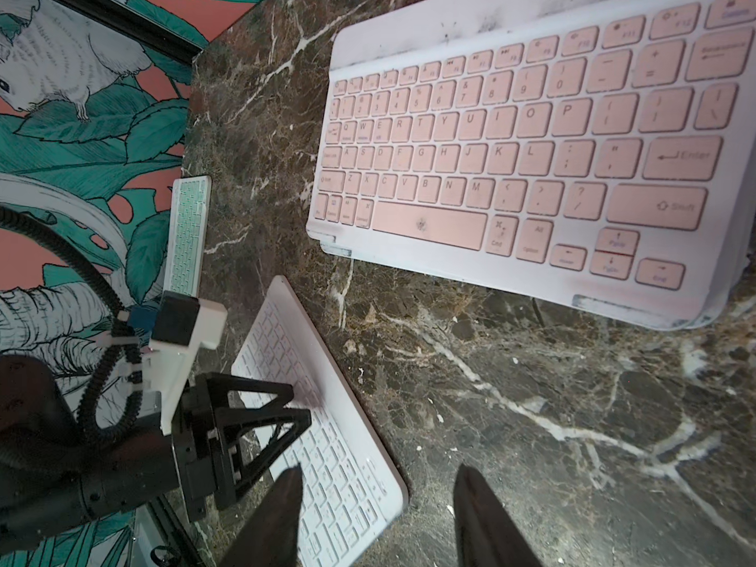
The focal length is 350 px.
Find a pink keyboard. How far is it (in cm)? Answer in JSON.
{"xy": [489, 147], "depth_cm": 17.9}
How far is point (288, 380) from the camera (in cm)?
36.2
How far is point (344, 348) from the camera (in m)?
0.312
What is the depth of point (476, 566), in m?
0.077
